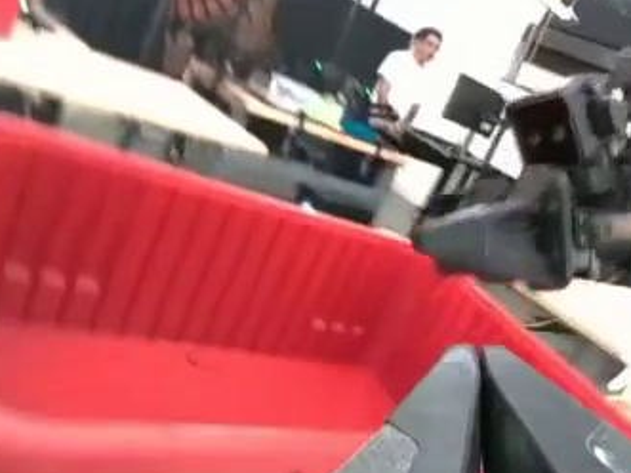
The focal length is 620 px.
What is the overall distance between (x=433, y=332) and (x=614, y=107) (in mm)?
480

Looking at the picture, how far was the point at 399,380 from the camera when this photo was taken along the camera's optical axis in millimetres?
779

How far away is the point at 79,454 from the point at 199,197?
39.3 cm

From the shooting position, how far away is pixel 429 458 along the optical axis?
6.3 centimetres

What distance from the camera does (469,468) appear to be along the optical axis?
2.49 inches

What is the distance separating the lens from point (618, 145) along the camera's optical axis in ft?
1.061

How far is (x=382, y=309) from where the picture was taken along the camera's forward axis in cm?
78.8

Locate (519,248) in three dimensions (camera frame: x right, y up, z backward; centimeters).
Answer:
(10.4, -0.6, -30.1)

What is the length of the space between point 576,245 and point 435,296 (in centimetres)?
46.5

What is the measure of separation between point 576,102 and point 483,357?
278 mm

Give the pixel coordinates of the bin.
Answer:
(149,329)

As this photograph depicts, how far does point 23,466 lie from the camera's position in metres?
0.253

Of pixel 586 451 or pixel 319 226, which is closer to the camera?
pixel 586 451

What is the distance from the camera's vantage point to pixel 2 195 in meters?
0.551

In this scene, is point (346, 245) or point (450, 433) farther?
point (346, 245)

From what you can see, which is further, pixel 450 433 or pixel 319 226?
pixel 319 226

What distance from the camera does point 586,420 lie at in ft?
0.229

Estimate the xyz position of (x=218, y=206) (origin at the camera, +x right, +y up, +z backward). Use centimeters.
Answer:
(-9.3, 2.8, -64.3)
